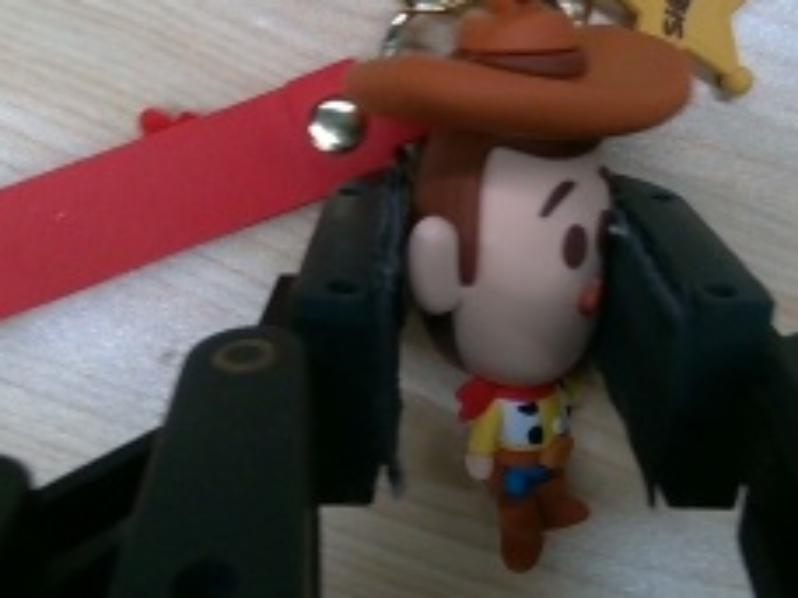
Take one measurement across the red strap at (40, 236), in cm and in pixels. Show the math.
Real size ≈ 1.6 cm
Edge pixels: (21, 182), (61, 294)
Size in the image = √((61 − 21)² + (294 − 182)²) = 119 px
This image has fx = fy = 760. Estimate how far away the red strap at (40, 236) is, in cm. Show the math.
Distance from the camera = focal length × real size ÷ size in the image = 760 × 1.6 ÷ 119 = 10.2 cm
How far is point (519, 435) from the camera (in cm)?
8.6
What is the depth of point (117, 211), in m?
0.10
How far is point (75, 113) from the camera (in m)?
0.11
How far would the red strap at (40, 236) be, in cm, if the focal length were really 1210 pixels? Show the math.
Distance from the camera = focal length × real size ÷ size in the image = 1210 × 1.6 ÷ 119 = 16.3 cm
